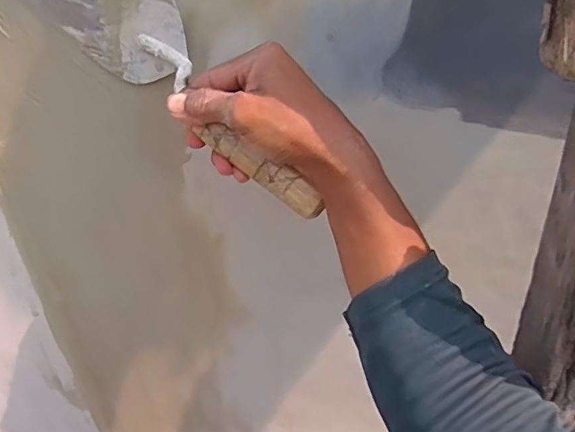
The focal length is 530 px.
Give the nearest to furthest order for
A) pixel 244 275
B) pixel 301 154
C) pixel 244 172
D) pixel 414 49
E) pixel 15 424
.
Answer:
pixel 301 154, pixel 244 172, pixel 414 49, pixel 244 275, pixel 15 424

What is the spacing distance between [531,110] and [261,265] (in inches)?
11.66

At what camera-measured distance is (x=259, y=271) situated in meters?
0.589

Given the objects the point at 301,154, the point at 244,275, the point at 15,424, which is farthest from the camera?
the point at 15,424

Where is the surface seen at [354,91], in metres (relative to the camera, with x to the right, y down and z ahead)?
(0.056, -0.106, 0.455)

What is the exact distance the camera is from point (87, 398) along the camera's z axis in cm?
74.7

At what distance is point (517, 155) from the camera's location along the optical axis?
0.488 meters

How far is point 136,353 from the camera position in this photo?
2.296ft

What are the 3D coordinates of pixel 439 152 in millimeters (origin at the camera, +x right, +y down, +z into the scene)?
(139, -59, 503)

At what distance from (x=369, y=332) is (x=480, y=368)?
0.066 meters

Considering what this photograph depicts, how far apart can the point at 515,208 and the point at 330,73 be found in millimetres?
234

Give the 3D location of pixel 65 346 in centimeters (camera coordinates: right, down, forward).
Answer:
(-28.9, 17.0, 66.4)

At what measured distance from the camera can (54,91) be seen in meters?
0.450

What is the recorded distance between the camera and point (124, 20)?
39.8cm

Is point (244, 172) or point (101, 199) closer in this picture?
point (244, 172)

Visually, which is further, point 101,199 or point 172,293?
point 172,293

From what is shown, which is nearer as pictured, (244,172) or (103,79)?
(244,172)

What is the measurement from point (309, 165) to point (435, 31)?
0.168m

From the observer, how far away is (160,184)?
0.521 m

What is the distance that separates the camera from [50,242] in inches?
21.81

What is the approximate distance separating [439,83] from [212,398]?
0.551 meters

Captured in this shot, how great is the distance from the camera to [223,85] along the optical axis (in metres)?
0.377

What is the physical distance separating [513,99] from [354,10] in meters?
0.151
